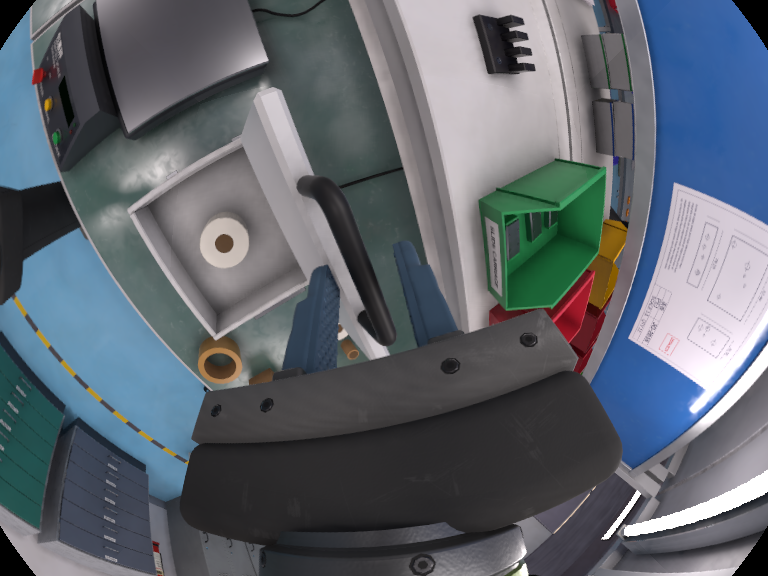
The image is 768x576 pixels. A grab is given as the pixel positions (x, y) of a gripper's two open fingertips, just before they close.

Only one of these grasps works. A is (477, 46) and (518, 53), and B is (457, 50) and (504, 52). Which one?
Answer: A

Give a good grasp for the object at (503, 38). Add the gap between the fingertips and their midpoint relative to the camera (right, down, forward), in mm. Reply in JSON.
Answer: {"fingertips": [[484, 10], [516, 78]], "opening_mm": 87, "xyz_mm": [126, -261, 189]}

